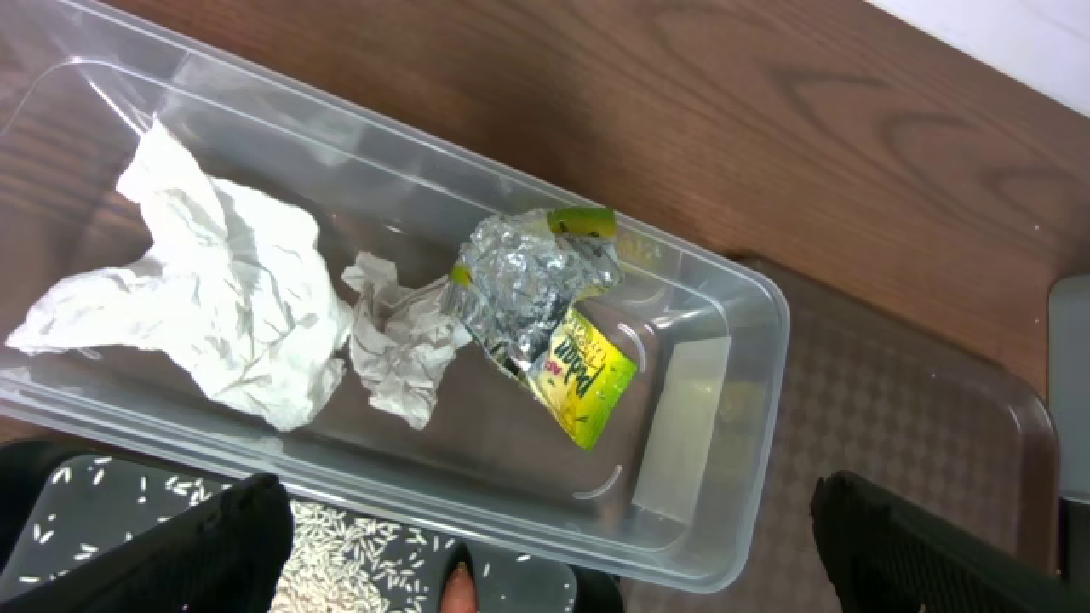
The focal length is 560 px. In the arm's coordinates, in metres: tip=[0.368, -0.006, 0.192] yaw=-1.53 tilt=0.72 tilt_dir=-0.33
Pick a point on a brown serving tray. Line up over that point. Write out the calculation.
Brown serving tray: at (903, 411)
Going straight down, the gripper lands at: (428, 448)
Gap right in the picture: about 0.312 m
Gap up in the picture: about 0.021 m
Picture right, in the arm's axes = (cos(yaw), sin(yaw)) = (cos(-1.53), sin(-1.53)) = (0.041, -0.999)
Picture up, in the arm's axes = (-sin(yaw), cos(yaw)) = (0.999, 0.041)
Move = gap right * picture right + gap up * picture up = 0.312 * (0.041, -0.999) + 0.021 * (0.999, 0.041) = (0.034, -0.311) m
Target = tip + move = (0.368, -0.006) + (0.034, -0.311) = (0.402, -0.317) m
Length of the move = sqrt(0.034^2 + (-0.311)^2) = 0.313 m
Already lined up (within 0.02 m)? 0.313 >= 0.02, so no
